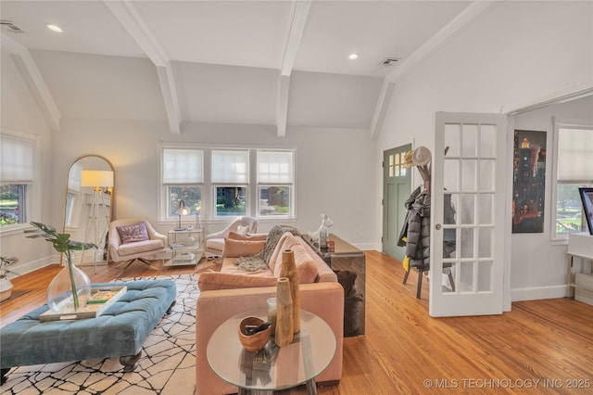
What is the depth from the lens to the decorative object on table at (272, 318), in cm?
124.3
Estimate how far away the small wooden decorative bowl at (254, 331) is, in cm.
113.2
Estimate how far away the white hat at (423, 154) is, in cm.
300.6
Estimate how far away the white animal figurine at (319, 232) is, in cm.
250.9
